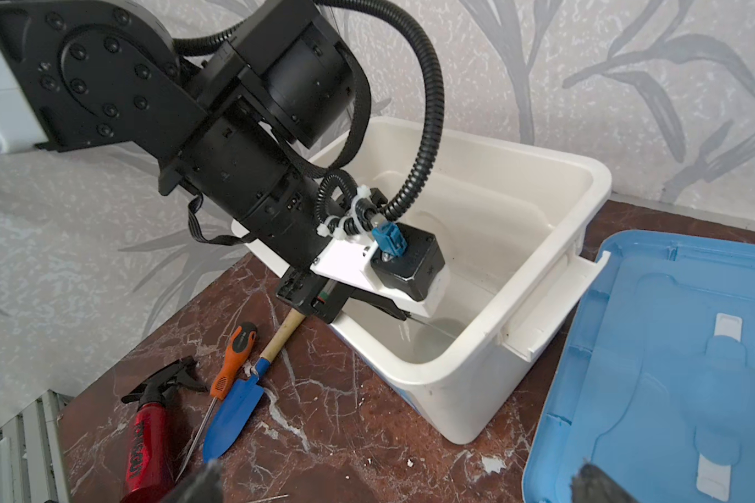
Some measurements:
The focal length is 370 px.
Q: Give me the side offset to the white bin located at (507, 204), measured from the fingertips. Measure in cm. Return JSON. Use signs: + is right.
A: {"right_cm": 12.5}
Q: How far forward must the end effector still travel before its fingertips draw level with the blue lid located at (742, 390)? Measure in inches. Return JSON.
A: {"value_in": 6.8}
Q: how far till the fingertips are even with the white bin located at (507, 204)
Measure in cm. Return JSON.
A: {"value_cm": 31.6}
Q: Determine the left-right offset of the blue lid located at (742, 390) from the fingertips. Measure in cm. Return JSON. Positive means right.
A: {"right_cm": 29.8}
